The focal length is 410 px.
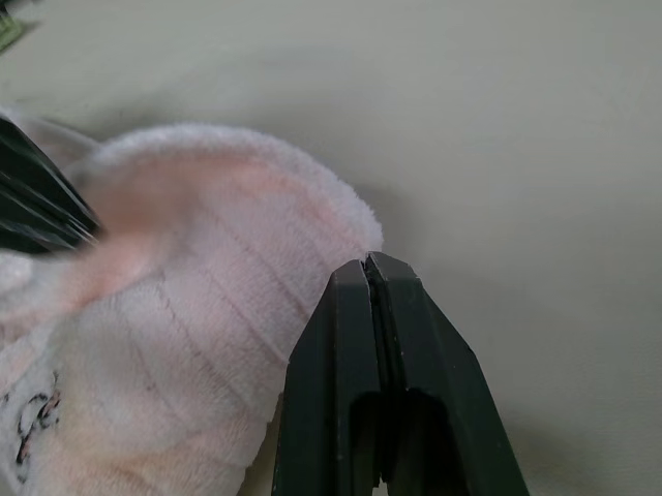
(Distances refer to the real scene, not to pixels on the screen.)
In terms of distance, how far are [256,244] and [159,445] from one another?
0.160ft

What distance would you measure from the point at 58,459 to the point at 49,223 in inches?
2.17

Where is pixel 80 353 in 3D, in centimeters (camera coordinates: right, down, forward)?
(-5.8, 2.5, 9.5)

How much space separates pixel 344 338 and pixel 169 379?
4.5 cm

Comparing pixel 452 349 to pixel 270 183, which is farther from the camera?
pixel 270 183

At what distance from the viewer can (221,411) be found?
8.5cm

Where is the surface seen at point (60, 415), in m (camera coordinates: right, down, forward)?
(-0.060, 0.038, 0.091)

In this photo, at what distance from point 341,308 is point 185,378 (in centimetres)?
4.1

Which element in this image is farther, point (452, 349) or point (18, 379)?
point (18, 379)

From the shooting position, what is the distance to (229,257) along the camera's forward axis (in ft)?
0.332

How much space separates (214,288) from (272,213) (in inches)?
0.96

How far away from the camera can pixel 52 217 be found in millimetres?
102

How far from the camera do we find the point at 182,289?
0.099 m

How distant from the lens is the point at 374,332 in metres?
0.067

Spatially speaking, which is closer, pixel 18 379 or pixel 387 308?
pixel 387 308

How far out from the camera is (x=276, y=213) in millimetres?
106

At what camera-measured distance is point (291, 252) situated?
100 millimetres

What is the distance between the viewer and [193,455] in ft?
0.276

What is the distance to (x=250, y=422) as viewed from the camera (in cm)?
8.6

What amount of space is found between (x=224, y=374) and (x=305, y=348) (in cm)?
3.0

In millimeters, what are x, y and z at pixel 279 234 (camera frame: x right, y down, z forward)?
(-11, -3, 103)
